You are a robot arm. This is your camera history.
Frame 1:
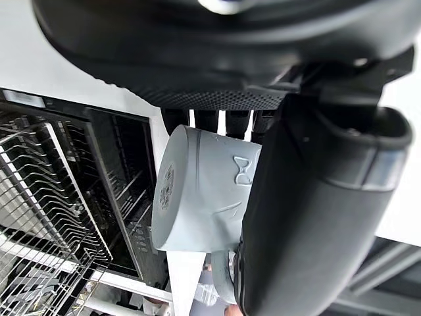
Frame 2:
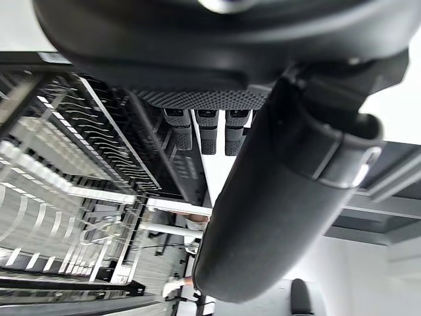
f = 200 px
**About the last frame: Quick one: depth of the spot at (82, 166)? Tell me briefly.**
I'd estimate 23.7 in.

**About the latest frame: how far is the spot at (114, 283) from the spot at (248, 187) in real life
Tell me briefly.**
About 25.4 in.

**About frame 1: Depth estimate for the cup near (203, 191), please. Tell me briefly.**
3.6 in or so.

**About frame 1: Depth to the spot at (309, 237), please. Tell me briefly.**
Roughly 1.8 in from the viewpoint.

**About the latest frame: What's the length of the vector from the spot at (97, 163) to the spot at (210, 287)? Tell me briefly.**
It's about 23.8 in.

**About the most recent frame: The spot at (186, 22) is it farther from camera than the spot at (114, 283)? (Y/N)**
N.

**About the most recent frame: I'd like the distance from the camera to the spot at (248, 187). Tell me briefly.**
About 1.9 in from the camera.

